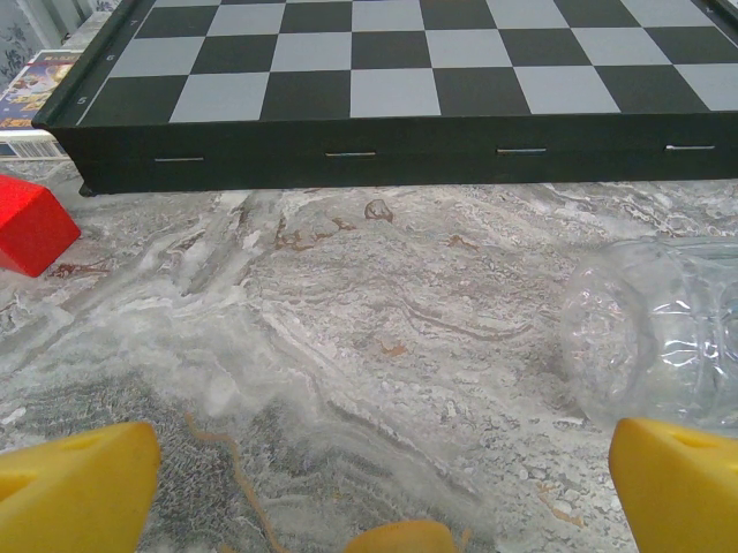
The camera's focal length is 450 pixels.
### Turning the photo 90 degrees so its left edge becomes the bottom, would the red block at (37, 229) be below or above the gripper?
below

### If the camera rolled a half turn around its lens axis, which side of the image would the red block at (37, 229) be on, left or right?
right

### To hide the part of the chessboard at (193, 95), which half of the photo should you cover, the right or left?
left

